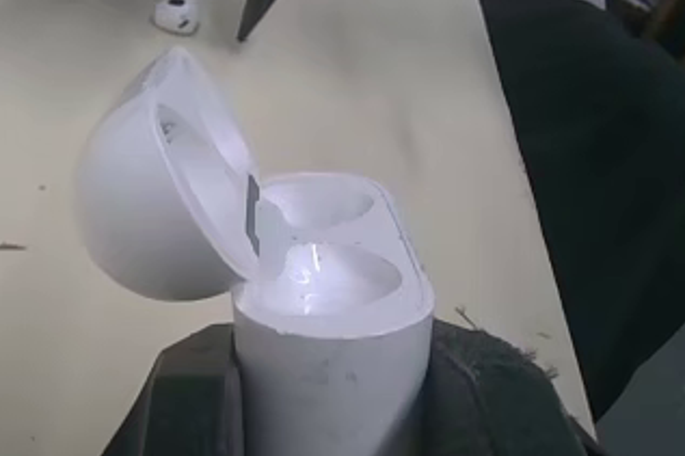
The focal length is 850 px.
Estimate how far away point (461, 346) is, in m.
0.08
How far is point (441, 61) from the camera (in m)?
0.39
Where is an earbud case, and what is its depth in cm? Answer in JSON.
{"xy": [310, 249], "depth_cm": 8.5}
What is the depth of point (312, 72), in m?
0.34
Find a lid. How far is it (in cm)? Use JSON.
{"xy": [165, 171], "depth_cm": 7.6}
